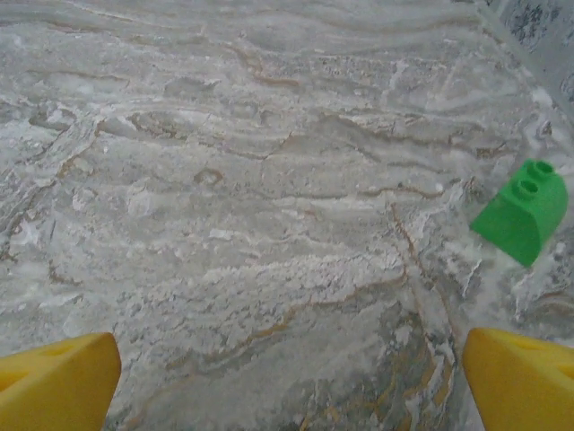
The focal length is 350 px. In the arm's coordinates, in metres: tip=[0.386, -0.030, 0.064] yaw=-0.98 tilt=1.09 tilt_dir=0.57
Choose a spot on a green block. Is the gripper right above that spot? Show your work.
Green block: at (522, 211)
Going straight down, the gripper lands at: (286, 385)
Error right in the image ≈ 0.103 m
Error up in the image ≈ 0.064 m
Image right, in the arm's axes = (cos(yaw), sin(yaw)) = (cos(-0.98), sin(-0.98)) = (0.557, -0.830)
Image up, in the arm's axes = (-sin(yaw), cos(yaw)) = (0.830, 0.557)
Move = error right × image right + error up × image up = 0.103 × (0.557, -0.830) + 0.064 × (0.830, 0.557) = (0.110, -0.050) m
Goal = tip + move = (0.386, -0.030) + (0.110, -0.050) = (0.496, -0.080) m
Distance to move = √(0.110² + (-0.050)²) = 0.121 m
Lined up (within 0.02 m)? 0.121 ≥ 0.02, so no
